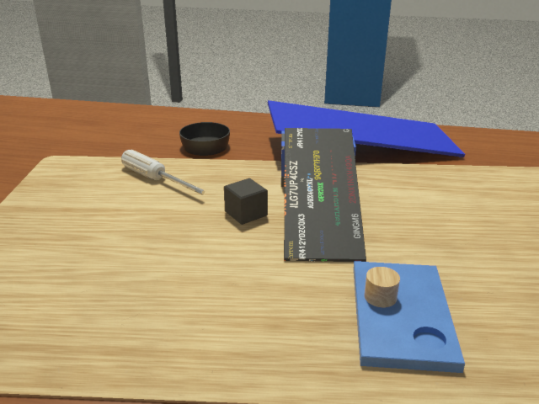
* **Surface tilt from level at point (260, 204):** 90°
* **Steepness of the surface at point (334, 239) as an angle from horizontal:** 20°
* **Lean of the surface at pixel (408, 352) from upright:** 90°
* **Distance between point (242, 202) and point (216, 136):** 23cm
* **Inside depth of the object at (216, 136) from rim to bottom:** 2cm
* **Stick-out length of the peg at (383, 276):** 2cm
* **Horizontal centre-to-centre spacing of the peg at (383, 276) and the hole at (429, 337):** 5cm
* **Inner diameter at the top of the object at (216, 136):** 6cm
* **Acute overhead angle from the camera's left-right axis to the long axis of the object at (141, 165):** 41°
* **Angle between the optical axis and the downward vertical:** 60°
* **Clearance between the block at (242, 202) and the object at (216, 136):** 13cm
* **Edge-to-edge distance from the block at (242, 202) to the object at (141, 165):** 3cm
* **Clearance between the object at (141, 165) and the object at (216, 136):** 6cm
